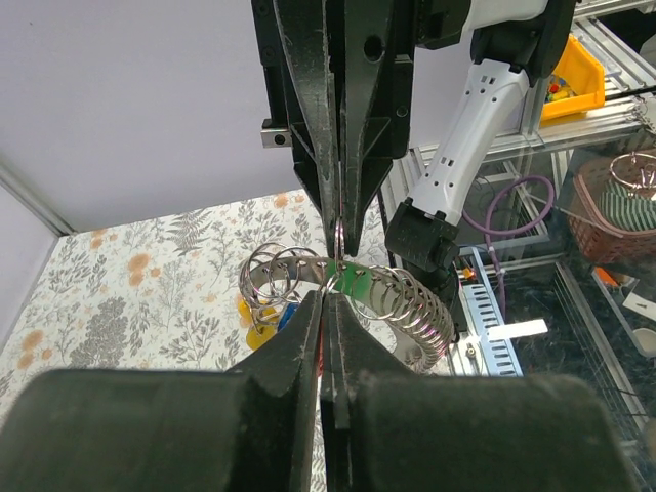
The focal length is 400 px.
Q: Is the spot at pixel (197,154) farther from the camera than the spot at pixel (44,473)?
Options: No | Yes
A: Yes
Q: Guess how far the spot at pixel (559,127) is from the lens.
Options: 20.4 inches | 44.2 inches | 30.0 inches | 65.1 inches
A: 30.0 inches
Q: Tell me the distance between the spot at pixel (599,96) and the spot at pixel (559,127).
Options: 3.4 inches | 5.5 inches
A: 3.4 inches
Q: Depth order question: does the spot at pixel (581,136) come after the spot at pixel (627,193) going away from the camera?
Options: No | Yes
A: Yes
Q: Measure how far the spot at pixel (44,473) and the spot at pixel (194,278) are from each other.
Options: 28.5 inches | 3.1 inches | 6.5 inches | 13.6 inches
A: 28.5 inches
Q: I need the actual distance from the spot at pixel (581,136) to the spot at pixel (197,154), not the on-screen one.
Options: 15.2 inches | 55.2 inches | 29.0 inches | 8.0 inches
A: 29.0 inches
Q: Work out how far the spot at pixel (194,278) is from the camera's viewpoint.
Options: 28.2 inches | 13.9 inches
A: 28.2 inches
